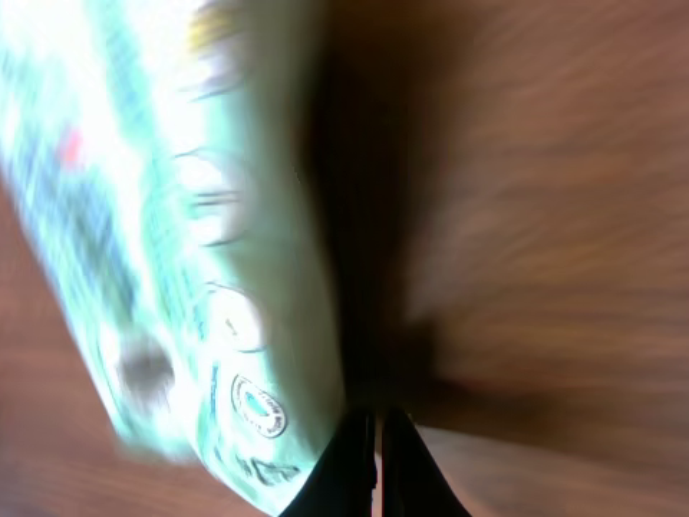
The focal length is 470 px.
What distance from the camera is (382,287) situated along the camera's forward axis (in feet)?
0.32

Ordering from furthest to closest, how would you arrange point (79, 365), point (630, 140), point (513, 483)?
point (79, 365) > point (513, 483) > point (630, 140)

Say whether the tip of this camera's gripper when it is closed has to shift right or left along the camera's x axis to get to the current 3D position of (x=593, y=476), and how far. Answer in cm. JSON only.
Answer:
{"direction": "right", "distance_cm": 4.2}

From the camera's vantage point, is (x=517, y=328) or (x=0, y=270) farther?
(x=0, y=270)

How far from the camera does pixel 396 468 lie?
66 millimetres

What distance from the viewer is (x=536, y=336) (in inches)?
3.31

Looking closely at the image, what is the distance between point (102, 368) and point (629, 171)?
14.8 cm

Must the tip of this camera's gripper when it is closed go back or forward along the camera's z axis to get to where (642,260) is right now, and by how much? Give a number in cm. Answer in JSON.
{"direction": "back", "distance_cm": 2.2}

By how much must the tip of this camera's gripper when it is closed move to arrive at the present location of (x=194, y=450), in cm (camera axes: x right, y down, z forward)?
(-4.9, 2.0, 4.0)

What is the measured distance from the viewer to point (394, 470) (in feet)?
0.22

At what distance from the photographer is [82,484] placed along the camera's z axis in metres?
0.18

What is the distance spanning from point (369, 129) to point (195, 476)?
12.0cm

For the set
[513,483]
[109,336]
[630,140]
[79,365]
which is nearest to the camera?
[630,140]

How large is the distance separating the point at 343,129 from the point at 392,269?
2.9 cm

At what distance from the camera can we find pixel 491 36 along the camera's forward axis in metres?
0.07

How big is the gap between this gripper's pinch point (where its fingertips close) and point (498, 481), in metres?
0.03

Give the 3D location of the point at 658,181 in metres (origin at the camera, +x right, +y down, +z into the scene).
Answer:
(0.049, -0.012, 0.068)

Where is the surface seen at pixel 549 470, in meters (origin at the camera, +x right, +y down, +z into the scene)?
(0.041, 0.043, 0.090)

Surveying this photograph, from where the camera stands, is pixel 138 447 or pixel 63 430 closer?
pixel 138 447

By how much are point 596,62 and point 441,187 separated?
31 millimetres

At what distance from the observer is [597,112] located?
7.0 centimetres

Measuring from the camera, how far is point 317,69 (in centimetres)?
9.0

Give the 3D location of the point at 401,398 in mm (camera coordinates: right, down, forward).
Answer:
(13, 31, 102)

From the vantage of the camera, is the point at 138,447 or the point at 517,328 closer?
the point at 517,328

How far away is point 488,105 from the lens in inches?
3.03

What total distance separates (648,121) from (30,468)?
0.803ft

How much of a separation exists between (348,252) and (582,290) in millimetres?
46
